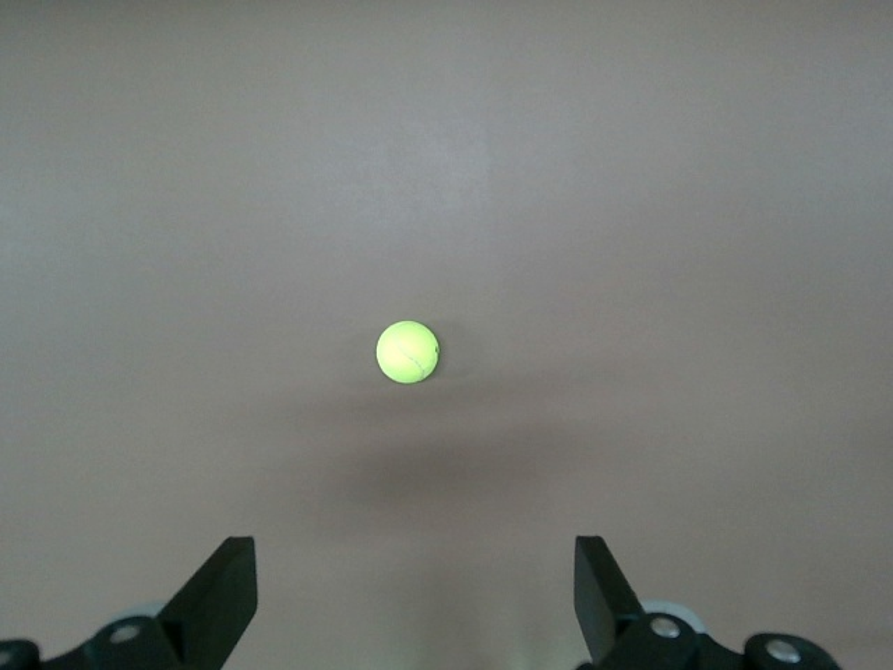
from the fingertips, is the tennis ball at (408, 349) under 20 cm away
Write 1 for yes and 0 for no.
0
